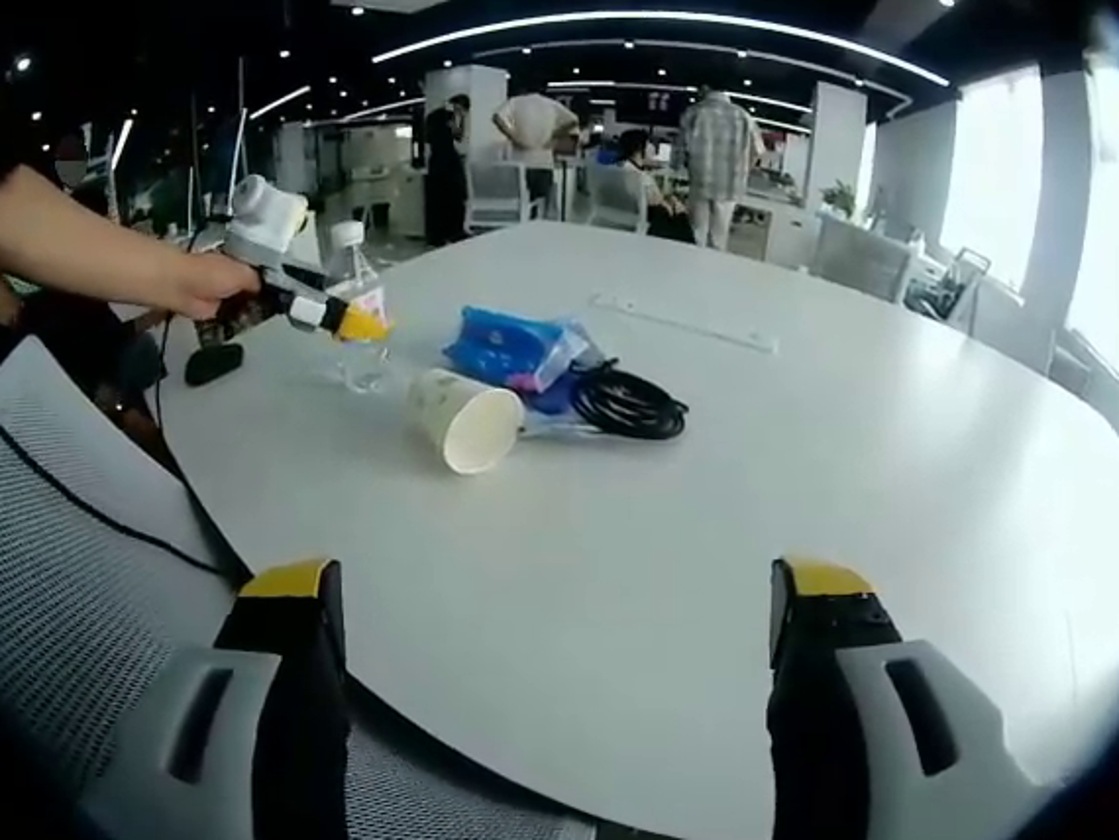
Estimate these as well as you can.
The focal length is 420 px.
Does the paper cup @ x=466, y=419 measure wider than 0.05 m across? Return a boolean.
True
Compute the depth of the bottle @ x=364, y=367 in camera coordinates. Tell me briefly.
About 0.457 m from the camera.
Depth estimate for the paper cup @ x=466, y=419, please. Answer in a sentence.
The depth is 0.305 m.
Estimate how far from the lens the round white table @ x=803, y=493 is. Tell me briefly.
0.306 m from the camera.
